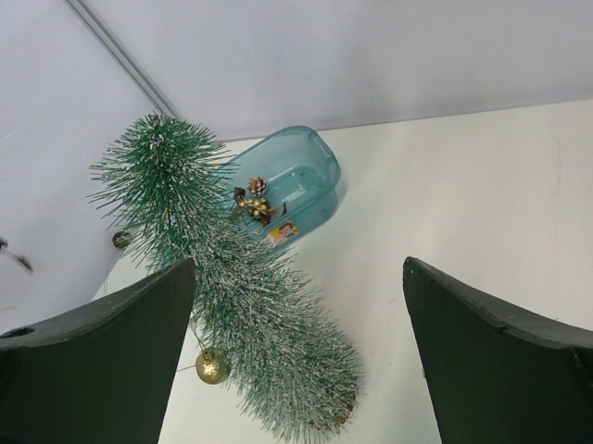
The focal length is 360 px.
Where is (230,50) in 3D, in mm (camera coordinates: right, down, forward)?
(-150, -372, 769)

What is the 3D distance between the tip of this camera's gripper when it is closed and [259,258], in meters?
0.124

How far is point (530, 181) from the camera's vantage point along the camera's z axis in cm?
52.3

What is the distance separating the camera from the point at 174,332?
0.124m

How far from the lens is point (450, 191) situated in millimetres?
575

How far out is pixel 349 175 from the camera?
2.301 feet

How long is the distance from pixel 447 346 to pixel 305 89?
75.6 centimetres

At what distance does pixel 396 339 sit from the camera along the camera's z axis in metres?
0.473

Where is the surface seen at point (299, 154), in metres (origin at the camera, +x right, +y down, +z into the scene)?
(-0.002, -0.147, 0.765)

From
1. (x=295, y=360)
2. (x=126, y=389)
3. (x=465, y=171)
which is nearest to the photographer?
(x=126, y=389)

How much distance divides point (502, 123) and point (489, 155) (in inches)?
3.06

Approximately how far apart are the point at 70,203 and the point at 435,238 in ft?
2.585

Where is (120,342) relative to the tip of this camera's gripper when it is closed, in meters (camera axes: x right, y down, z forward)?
(-0.043, 0.012, -0.061)

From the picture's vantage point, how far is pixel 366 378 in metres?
0.460

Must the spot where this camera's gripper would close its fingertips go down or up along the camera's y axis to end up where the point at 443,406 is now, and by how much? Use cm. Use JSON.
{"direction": "down", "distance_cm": 3.8}

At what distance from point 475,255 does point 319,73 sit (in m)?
0.474

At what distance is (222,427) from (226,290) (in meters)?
0.345

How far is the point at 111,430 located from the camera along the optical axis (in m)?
0.085

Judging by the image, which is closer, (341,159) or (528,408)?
(528,408)

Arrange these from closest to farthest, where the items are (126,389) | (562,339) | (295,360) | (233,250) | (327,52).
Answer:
(562,339) < (126,389) < (233,250) < (295,360) < (327,52)

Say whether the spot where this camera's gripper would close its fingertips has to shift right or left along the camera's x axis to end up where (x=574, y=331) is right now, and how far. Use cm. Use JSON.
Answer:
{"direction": "right", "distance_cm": 5.7}

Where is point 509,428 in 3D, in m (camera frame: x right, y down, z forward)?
(0.044, 0.043, 0.076)

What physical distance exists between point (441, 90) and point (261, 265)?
569mm

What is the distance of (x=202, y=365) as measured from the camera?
1.205ft

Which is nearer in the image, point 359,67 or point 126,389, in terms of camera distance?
point 126,389

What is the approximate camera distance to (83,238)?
2.798 ft
